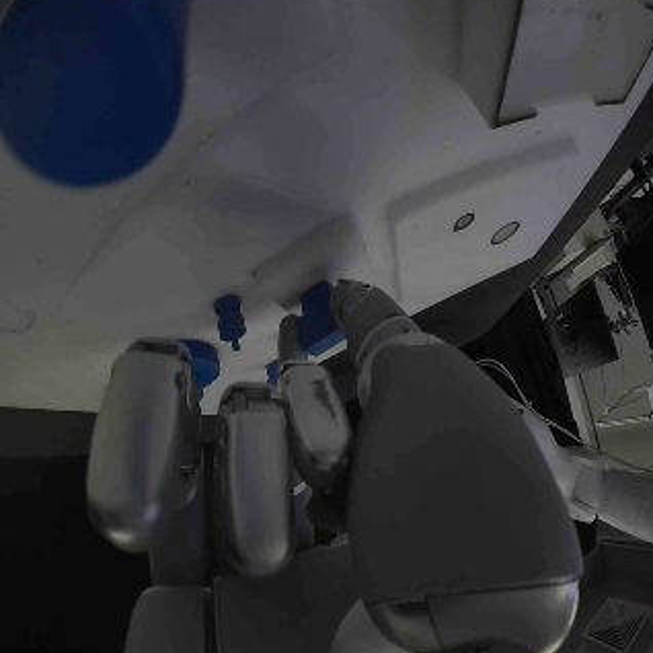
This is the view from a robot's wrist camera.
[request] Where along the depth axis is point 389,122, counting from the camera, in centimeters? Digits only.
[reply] 8.5
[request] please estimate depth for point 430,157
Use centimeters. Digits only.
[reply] 10.3
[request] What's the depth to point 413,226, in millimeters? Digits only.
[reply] 127
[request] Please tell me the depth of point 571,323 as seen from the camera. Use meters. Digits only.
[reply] 1.149
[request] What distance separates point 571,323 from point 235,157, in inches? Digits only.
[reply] 68.2
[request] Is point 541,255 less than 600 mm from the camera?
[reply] Yes
